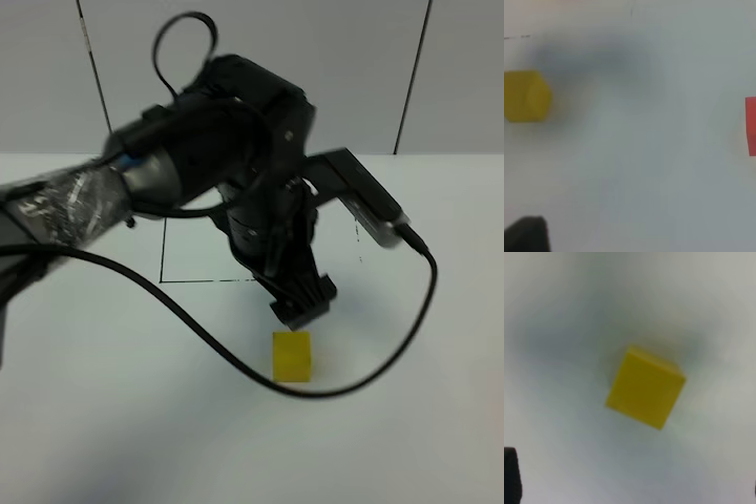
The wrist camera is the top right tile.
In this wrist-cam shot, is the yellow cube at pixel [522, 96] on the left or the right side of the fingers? Hmm, left.
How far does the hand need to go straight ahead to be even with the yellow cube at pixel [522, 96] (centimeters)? Close to 27.7 centimeters.
